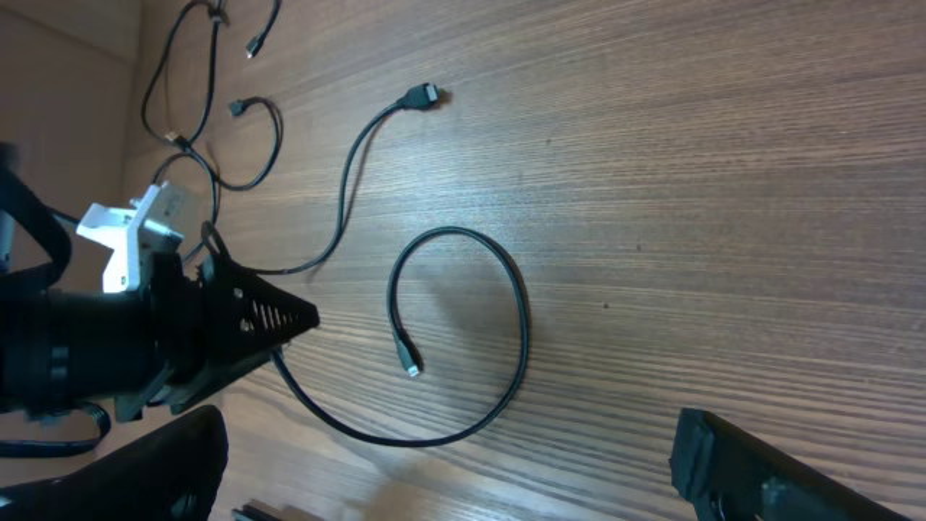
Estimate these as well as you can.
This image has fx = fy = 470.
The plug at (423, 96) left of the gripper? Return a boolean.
true
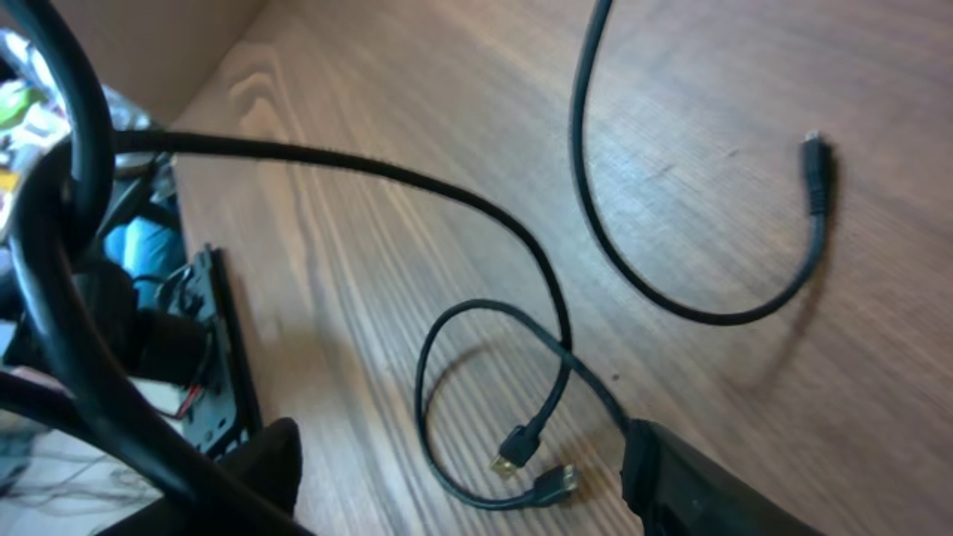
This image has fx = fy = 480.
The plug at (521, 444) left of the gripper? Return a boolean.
false
